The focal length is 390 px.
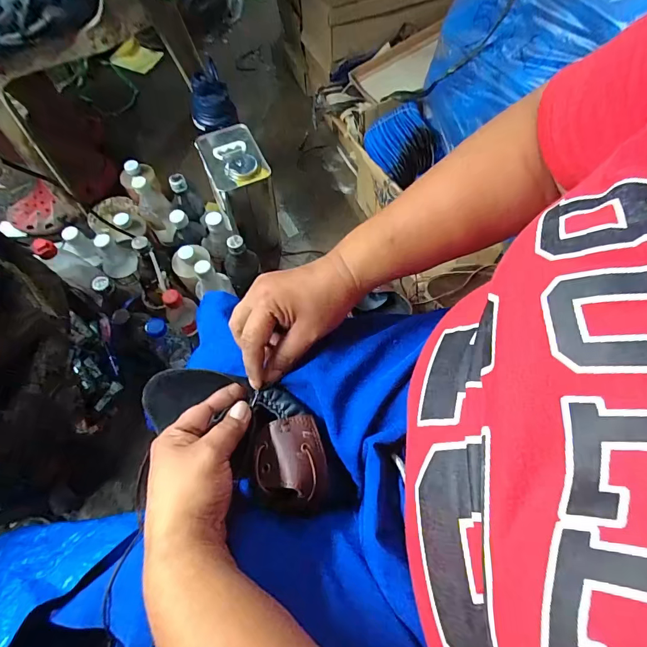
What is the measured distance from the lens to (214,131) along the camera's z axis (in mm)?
783

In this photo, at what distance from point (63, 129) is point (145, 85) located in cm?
36.7

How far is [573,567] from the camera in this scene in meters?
0.129

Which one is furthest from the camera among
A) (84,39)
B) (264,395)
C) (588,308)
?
(84,39)

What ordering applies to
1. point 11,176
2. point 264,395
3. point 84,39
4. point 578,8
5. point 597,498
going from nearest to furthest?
point 597,498 < point 264,395 < point 578,8 < point 84,39 < point 11,176

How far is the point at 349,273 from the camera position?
1.061ft

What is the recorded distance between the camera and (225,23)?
131.2cm

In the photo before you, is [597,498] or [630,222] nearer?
[597,498]

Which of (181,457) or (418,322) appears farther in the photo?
(418,322)

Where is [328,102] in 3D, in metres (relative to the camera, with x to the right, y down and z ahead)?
(0.013, -0.525, 0.934)

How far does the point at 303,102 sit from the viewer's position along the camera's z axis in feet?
3.708

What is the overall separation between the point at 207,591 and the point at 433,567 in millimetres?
122

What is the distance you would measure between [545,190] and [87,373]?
750 millimetres

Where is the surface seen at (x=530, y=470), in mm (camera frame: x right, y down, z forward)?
(82, 58, 156)

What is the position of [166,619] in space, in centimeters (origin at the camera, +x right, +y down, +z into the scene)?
(-8.4, 15.9, 21.2)

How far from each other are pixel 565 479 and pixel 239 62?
1.413 m

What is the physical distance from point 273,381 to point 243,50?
4.029ft

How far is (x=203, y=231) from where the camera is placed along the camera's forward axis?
0.807 metres

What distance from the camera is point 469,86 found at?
2.085ft

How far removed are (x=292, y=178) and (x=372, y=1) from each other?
0.394 metres

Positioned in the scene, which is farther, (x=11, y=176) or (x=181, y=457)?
(x=11, y=176)

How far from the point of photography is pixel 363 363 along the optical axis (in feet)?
1.117

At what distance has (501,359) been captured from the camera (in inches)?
7.15
